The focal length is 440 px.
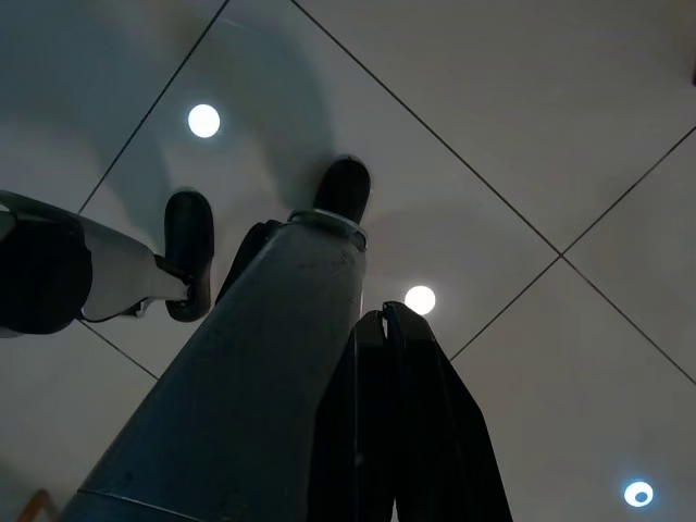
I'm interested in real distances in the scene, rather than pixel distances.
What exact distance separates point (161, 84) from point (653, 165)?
65.7 cm

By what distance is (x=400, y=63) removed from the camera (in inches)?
21.90

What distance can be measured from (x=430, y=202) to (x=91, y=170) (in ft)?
1.543

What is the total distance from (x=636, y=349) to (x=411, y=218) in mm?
393

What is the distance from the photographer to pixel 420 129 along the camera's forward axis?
22.81 inches

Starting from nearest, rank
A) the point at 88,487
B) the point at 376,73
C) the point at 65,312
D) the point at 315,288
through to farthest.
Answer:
the point at 88,487 < the point at 315,288 < the point at 65,312 < the point at 376,73

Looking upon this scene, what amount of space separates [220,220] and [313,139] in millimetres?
171

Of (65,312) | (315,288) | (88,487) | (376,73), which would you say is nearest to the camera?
(88,487)

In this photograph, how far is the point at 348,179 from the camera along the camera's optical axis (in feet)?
1.878

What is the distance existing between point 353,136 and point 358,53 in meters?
0.101

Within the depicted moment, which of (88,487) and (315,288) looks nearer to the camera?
(88,487)

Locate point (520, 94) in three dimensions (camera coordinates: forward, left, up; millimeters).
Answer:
(557, -219, 203)

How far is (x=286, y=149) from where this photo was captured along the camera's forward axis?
0.588m

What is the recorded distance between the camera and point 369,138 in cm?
58.1

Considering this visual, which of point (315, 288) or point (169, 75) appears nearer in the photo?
point (315, 288)

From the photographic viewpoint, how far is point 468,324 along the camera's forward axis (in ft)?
2.109

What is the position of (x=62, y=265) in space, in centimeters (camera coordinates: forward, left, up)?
(32.7, 21.2, -0.9)

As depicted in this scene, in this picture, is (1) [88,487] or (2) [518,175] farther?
(2) [518,175]

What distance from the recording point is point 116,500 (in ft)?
0.302

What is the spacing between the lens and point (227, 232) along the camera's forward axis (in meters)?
0.617

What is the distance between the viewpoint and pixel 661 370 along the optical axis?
25.90 inches

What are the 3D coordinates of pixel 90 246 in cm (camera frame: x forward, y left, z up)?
(35.8, 20.9, 0.6)

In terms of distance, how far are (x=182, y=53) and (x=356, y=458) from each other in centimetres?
62.2
